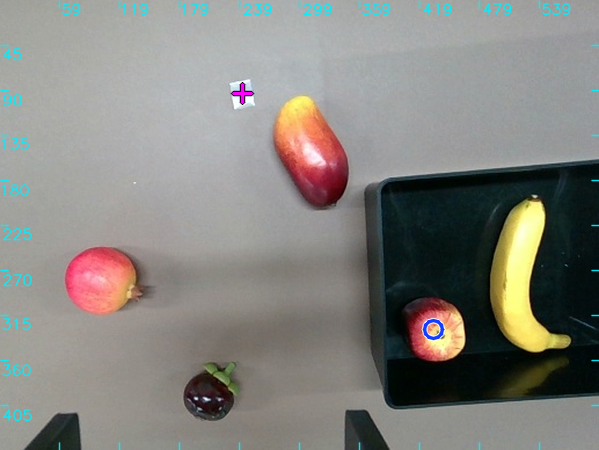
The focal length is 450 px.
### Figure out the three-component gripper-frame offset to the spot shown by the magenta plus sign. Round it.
1 centimeter to the right, 21 centimeters up, 36 centimeters forward.

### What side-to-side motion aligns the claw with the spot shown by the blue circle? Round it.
22 centimeters to the right.

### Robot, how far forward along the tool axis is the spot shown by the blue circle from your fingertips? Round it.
32 centimeters.

